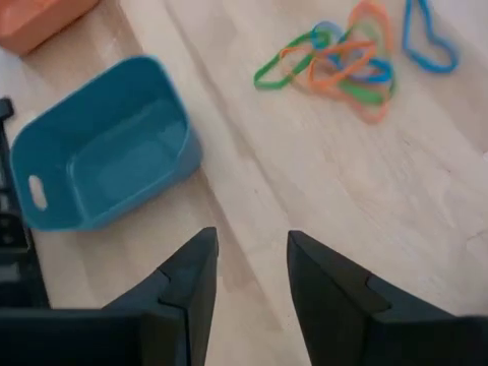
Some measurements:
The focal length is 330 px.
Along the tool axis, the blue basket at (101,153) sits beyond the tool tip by 8.6 in.
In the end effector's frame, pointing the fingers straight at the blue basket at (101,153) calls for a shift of 5.2 in to the left and 1.1 in down.
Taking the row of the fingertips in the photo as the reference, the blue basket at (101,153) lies above it.
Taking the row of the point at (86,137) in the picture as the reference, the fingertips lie below it.
